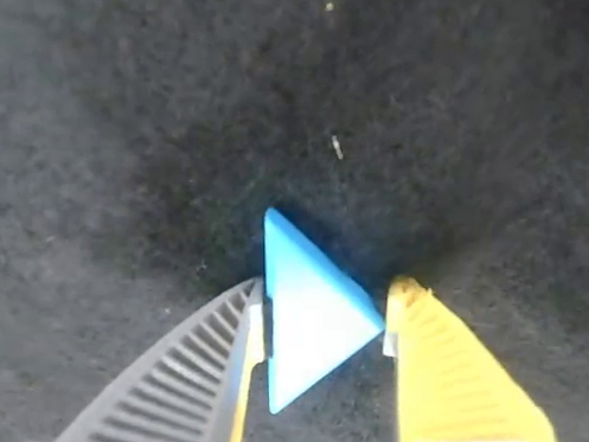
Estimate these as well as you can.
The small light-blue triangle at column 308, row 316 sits 128 mm from the camera.
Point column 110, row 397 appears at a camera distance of 89 mm.
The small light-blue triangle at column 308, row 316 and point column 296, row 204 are 27 mm apart.
